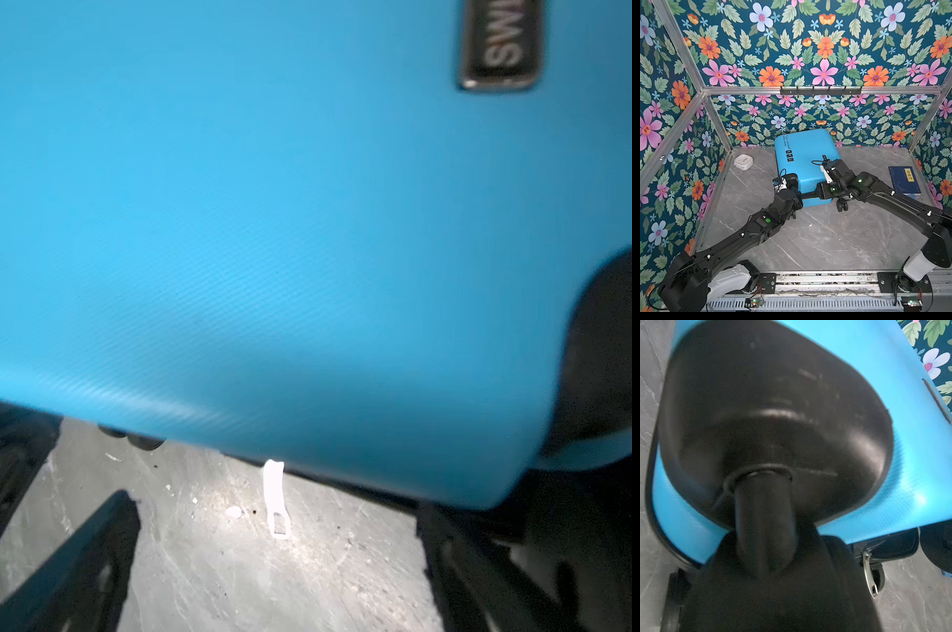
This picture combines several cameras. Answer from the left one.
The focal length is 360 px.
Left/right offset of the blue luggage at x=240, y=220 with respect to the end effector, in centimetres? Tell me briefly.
0.6 cm to the left or so.
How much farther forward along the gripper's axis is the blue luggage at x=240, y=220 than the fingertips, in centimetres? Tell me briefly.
Around 1.7 cm to go.
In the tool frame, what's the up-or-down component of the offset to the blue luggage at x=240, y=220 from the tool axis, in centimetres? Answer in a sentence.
That's 6.8 cm up, gripper frame.
